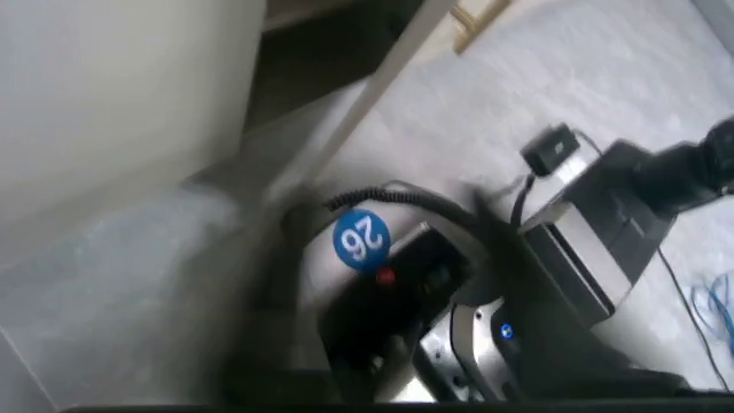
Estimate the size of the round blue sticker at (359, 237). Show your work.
Actual size ≈ 9.8 cm
Opposite edges: (340, 218), (384, 262)
Apparent size = √((384 − 340)² + (262 − 218)²) = 62 px
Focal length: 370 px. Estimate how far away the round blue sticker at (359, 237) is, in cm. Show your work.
Distance = focal length × actual size / apparent size = 370 × 9.8 / 62 = 58.5 cm
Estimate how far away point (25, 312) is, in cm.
55.9
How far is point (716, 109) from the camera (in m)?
1.76
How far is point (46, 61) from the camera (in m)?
0.26
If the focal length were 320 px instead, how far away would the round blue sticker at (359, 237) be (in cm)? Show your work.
Distance = focal length × actual size / apparent size = 320 × 9.8 / 62 = 50.6 cm
